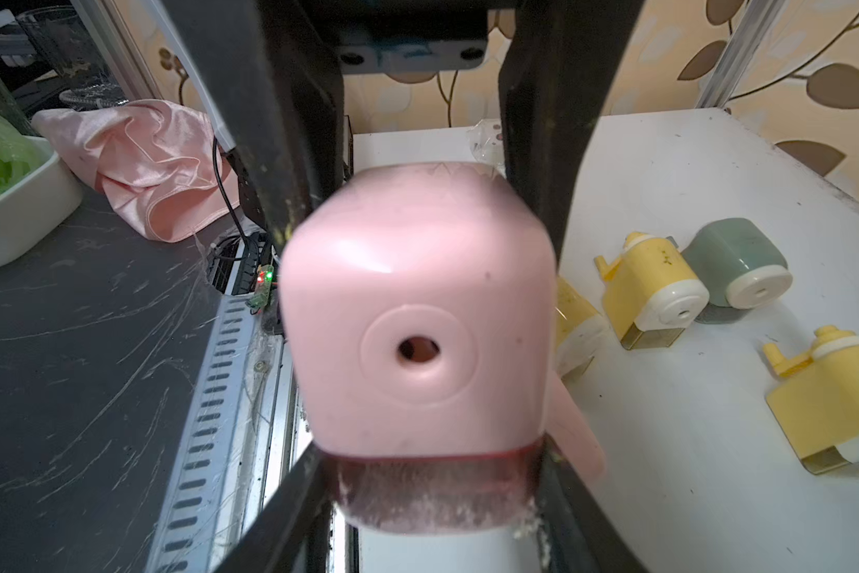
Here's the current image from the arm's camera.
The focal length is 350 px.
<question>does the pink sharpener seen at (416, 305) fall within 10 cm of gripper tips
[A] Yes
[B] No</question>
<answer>[A] Yes</answer>
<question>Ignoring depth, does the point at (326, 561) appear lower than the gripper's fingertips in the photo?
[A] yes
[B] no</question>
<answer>[A] yes</answer>
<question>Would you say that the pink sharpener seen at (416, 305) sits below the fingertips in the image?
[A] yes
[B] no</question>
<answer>[B] no</answer>
